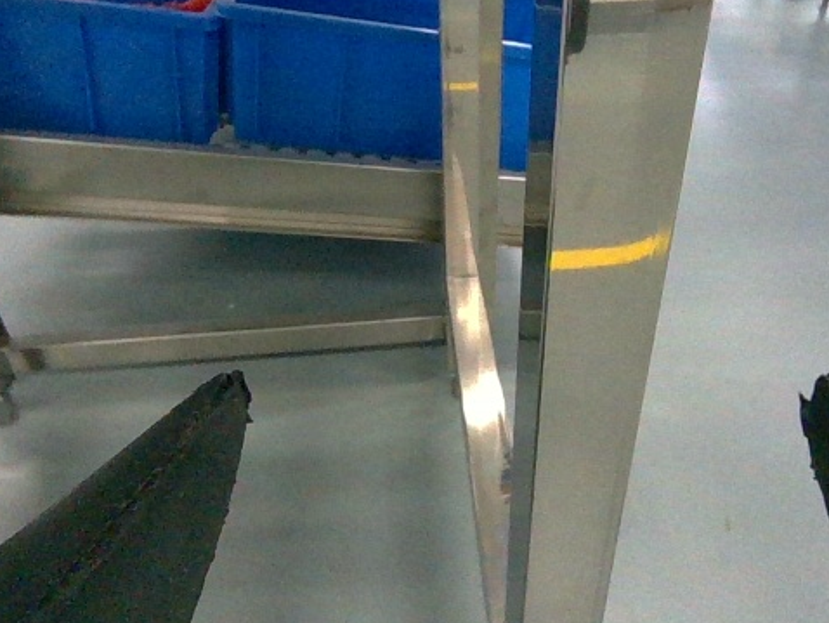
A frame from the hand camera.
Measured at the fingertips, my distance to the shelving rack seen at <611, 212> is 11 cm.
